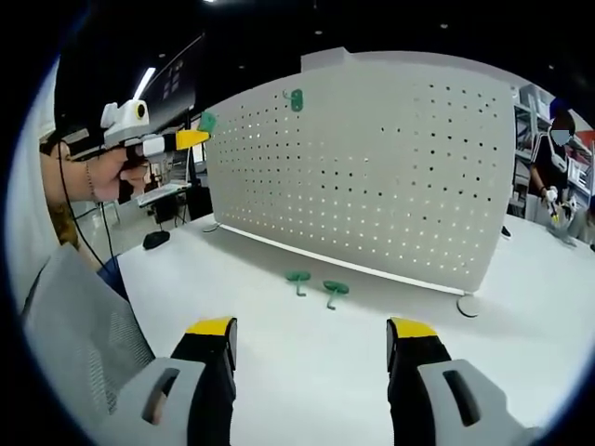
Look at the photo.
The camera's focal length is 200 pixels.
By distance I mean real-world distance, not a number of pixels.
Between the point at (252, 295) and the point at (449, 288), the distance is 35.1 centimetres.
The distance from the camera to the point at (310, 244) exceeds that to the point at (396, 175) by 14.2 centimetres.
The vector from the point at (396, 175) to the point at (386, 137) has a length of 6.1 centimetres.
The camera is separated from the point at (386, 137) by 25.8 centimetres.
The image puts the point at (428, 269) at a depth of 29.3 centimetres.
